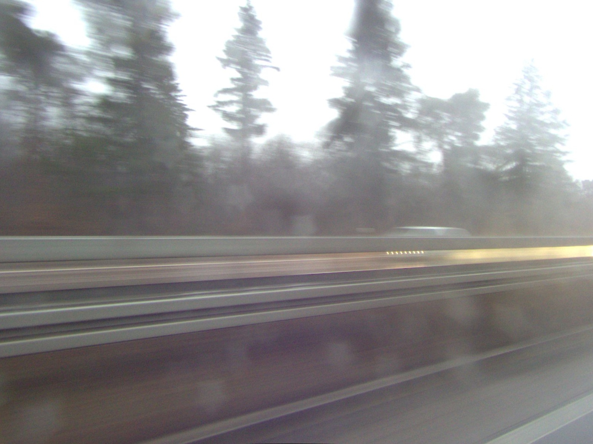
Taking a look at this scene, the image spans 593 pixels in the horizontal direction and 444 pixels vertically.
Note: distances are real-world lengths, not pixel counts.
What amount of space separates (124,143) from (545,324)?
90.9 ft

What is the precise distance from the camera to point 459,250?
5.56m

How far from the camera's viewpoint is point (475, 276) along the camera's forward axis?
17.6ft

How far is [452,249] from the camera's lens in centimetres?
554

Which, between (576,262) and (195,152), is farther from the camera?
(195,152)

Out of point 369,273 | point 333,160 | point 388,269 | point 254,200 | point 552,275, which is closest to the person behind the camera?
point 369,273

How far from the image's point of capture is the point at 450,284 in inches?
201

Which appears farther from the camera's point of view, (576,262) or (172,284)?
(576,262)

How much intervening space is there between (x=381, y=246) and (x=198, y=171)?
1163 inches

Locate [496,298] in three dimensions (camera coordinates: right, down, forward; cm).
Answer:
(288, 105, 526)

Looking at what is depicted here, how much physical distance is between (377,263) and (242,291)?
6.89ft

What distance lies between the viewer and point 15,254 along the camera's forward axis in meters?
2.73

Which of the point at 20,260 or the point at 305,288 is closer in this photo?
the point at 20,260

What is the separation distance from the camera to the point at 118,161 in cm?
2540

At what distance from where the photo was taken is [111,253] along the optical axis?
9.94ft

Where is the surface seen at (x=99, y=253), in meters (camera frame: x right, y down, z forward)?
(-1.63, 0.25, 3.01)

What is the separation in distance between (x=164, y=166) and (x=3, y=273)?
2569 centimetres

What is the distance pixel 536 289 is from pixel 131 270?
5.79 meters

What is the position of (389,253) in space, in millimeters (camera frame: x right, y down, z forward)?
(1218, 399, 4804)

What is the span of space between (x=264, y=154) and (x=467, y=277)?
25504mm

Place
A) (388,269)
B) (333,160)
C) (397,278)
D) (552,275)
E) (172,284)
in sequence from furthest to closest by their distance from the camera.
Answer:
(333,160), (552,275), (388,269), (397,278), (172,284)

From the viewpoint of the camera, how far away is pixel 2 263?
2714 millimetres

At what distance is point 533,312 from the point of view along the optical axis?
189 inches
